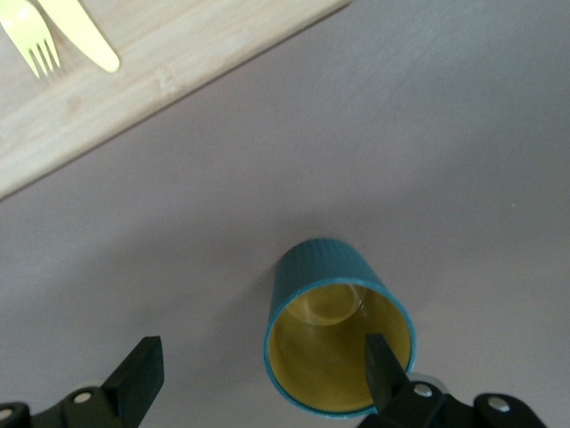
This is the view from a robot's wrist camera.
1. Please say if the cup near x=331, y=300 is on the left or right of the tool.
right
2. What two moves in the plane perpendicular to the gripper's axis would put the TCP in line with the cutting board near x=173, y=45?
6.4 cm left; 16.4 cm up
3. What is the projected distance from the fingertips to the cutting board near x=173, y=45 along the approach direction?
8.4 cm
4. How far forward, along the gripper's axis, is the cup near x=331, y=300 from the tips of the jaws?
10.1 cm
